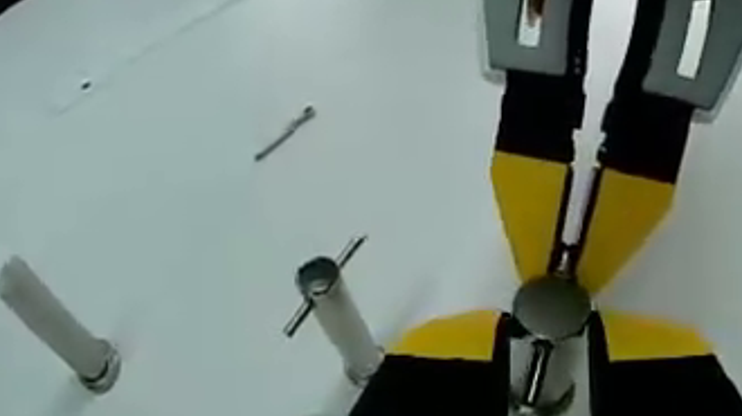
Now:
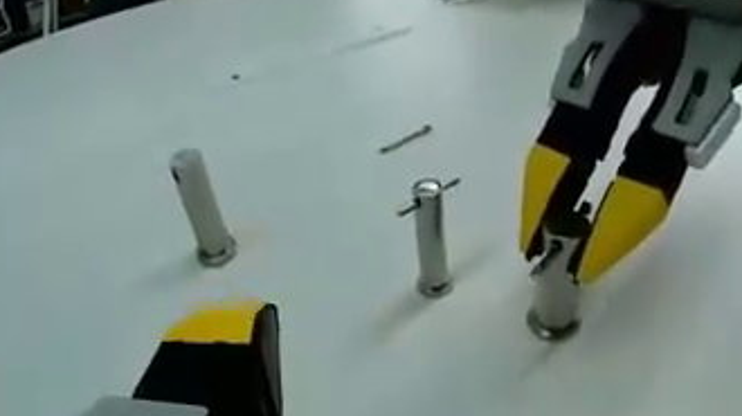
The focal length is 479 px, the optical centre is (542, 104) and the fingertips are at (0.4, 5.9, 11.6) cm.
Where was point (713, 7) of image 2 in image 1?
out of view
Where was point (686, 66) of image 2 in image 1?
out of view
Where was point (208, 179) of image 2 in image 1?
[46, 288]
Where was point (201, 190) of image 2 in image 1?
[43, 305]
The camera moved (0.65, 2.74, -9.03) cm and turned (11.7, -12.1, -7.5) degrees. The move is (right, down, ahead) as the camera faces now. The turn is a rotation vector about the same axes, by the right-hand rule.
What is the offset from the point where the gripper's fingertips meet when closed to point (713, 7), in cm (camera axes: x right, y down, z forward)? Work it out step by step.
Same point in image 1: out of view, so can't triangulate
Depth ≈ 19.6 cm
Right of the camera ≈ 7.4 cm
Down from the camera ≈ -4.2 cm
From the fingertips = (right, down, depth) − fingertips = (7.4, -4.2, 19.6) − (0.4, 5.9, 11.6) = (7.0, -10.1, 8.0) cm
If I closed now, would that point be between the fingertips? no
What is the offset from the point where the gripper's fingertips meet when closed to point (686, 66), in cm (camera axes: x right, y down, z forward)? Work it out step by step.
Same point in image 1: out of view, so can't triangulate
Depth ≈ 19.8 cm
Right of the camera ≈ 6.2 cm
Down from the camera ≈ -1.6 cm
From the fingertips = (right, down, depth) − fingertips = (6.2, -1.6, 19.8) − (0.4, 5.9, 11.6) = (5.8, -7.5, 8.2) cm
If I closed now, would that point be between the fingertips? no
